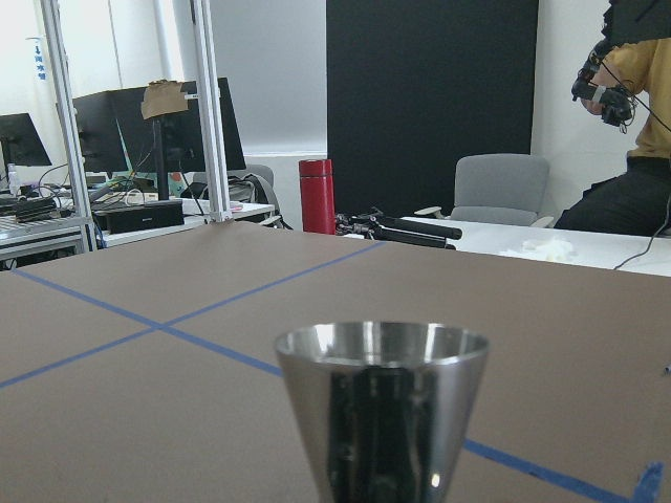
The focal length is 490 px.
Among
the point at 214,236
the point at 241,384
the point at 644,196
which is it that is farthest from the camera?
the point at 644,196

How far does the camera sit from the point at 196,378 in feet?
1.218

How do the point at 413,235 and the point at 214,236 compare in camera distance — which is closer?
the point at 214,236

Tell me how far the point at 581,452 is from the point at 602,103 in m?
1.215

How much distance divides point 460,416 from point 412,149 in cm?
251.2

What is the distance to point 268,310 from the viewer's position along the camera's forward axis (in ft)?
1.649

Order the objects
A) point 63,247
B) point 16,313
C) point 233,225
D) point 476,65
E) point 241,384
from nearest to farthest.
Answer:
1. point 241,384
2. point 16,313
3. point 233,225
4. point 63,247
5. point 476,65

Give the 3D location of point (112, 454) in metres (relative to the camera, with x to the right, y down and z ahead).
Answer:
(-0.132, 0.118, 0.287)

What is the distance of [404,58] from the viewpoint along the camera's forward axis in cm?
254.6

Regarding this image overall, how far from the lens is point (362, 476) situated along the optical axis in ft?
0.652

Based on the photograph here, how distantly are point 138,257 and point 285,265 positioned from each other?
25.3cm

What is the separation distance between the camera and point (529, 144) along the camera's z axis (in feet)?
7.516

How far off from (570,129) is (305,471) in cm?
234.9

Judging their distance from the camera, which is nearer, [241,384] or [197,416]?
[197,416]

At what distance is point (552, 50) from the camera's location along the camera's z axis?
7.223ft

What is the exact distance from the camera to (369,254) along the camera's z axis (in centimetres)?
71.0

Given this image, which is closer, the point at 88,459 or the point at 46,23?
the point at 88,459

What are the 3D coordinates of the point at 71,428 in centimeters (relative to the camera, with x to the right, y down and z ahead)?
(-17.1, 11.2, 31.4)

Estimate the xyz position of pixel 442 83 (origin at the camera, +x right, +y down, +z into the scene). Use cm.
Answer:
(53.7, -86.1, 245.4)

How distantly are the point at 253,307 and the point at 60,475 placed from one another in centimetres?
26.3

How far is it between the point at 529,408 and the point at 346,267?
1.177 feet

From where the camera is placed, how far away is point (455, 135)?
2.465 m

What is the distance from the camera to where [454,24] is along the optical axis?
2367 millimetres
